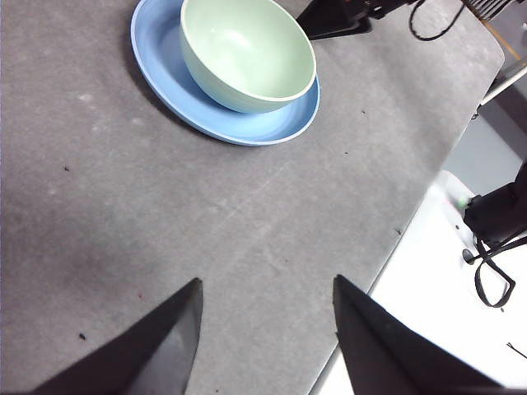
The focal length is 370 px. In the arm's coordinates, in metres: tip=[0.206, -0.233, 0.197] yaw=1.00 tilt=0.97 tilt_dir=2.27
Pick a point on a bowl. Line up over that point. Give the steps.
Bowl: pixel (248, 49)
Where the gripper would land: (172, 362)
Offset right in the image ≈ 0.037 m
Offset up in the image ≈ 0.323 m
Image right, in the arm's axes = (cos(yaw), sin(yaw)) = (cos(1.00), sin(1.00)) = (0.540, 0.841)
Image up, in the arm's axes = (-sin(yaw), cos(yaw)) = (-0.841, 0.540)
Move = offset right × image right + offset up × image up = 0.037 × (0.540, 0.841) + 0.323 × (-0.841, 0.540) = (-0.252, 0.206) m
Goal = tip + move = (0.206, -0.233) + (-0.252, 0.206) = (-0.046, -0.027) m
Length of the move = √((-0.252)² + 0.206²) = 0.325 m
Lined up before moving (within 0.02 m)? 0.325 ≥ 0.02, so no
